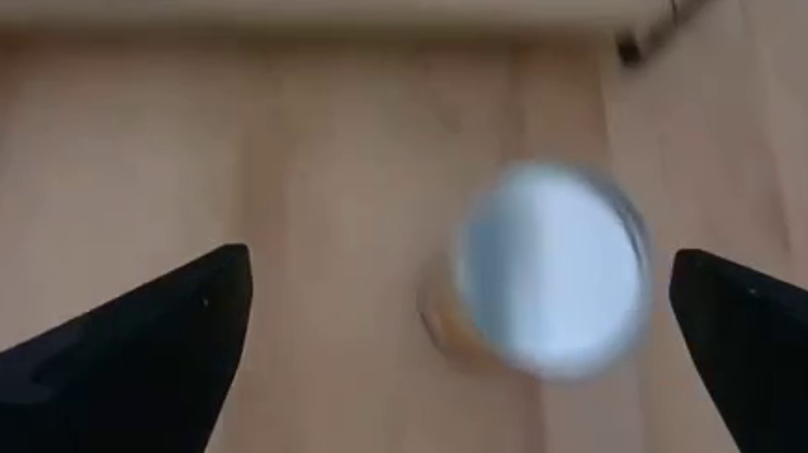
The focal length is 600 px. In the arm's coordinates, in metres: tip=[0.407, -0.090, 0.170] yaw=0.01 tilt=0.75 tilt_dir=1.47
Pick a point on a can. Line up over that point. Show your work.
Can: pixel (537, 294)
Where the gripper would land: (403, 370)
Gap right in the picture ~ 0.035 m
Gap up in the picture ~ 0.015 m
Picture right, in the arm's axes = (cos(yaw), sin(yaw)) = (cos(0.01), sin(0.01)) = (1.000, 0.010)
Picture up, in the arm's axes = (-sin(yaw), cos(yaw)) = (-0.010, 1.000)
Move = gap right * picture right + gap up * picture up = 0.035 * (1.000, 0.010) + 0.015 * (-0.010, 1.000) = (0.035, 0.015) m
Goal = tip + move = (0.407, -0.090) + (0.035, 0.015) = (0.442, -0.075) m
Length of the move = sqrt(0.035**2 + 0.015**2) = 0.038 m
Already lined up (within 0.02 m)? 0.038 >= 0.02, so no
